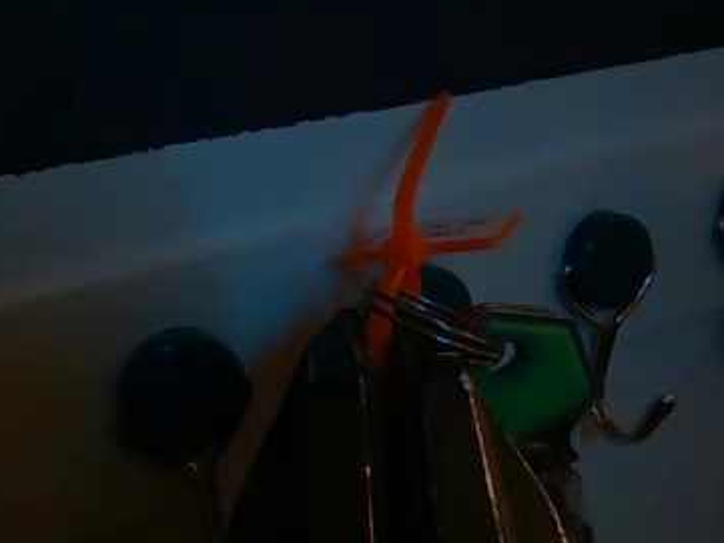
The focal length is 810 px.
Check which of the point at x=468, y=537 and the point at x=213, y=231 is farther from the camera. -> The point at x=213, y=231.
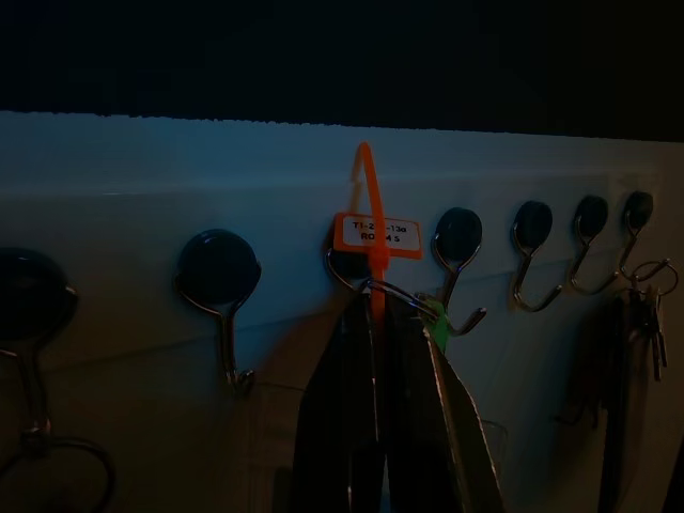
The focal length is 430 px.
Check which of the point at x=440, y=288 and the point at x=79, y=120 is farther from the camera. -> The point at x=440, y=288.
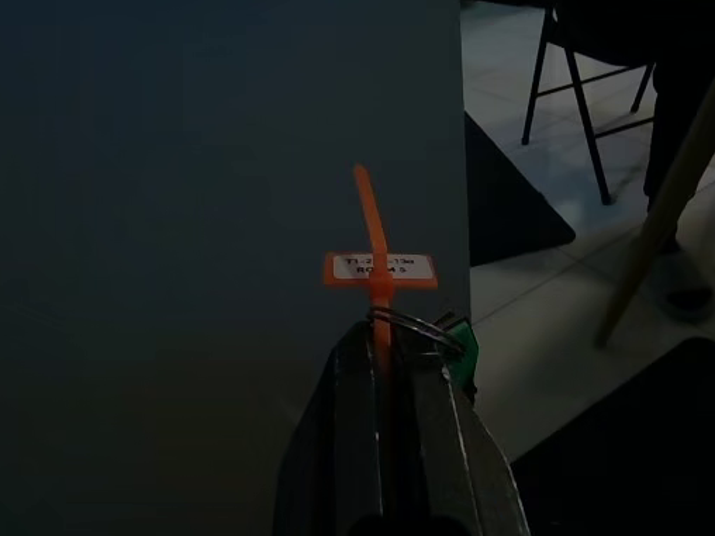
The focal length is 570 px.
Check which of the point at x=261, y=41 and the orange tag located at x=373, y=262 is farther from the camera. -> The point at x=261, y=41.
